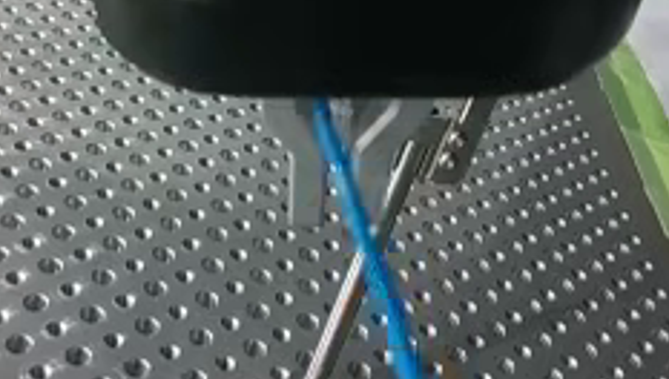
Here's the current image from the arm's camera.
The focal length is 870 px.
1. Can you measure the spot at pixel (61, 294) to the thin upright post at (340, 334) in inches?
Best guess: 4 inches.
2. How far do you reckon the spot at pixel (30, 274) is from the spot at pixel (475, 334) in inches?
It comes to 7 inches.
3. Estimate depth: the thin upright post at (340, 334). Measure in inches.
Depth: 11 inches.
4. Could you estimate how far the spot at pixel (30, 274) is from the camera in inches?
About 12 inches.
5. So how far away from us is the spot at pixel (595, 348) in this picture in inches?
The spot at pixel (595, 348) sits about 15 inches away.
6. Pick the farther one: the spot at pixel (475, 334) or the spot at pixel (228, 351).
The spot at pixel (475, 334), by depth.
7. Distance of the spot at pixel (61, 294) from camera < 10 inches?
nope
